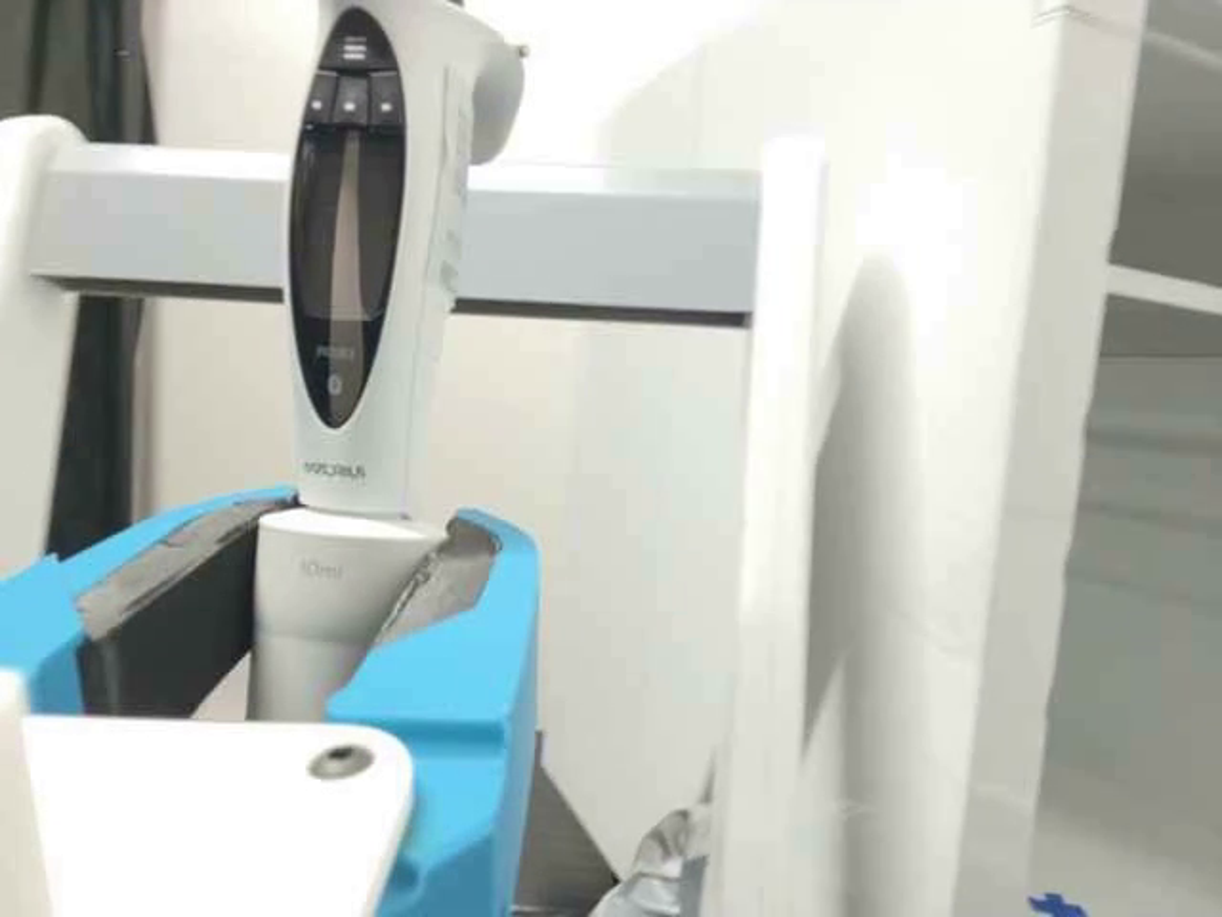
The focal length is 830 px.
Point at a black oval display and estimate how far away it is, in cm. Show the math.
Position in the image: (350, 167)
Endpoints: (290, 213), (398, 223)
Span in pixels = √((398 − 290)² + (223 − 213)²) = 108 px
Real span ≈ 1.5 cm
Depth = focal length × real span ÷ span in pixels = 830 × 1.5 ÷ 108 = 11.5 cm
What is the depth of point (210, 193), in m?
0.286
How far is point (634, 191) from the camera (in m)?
0.273
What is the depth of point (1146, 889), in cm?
41.4
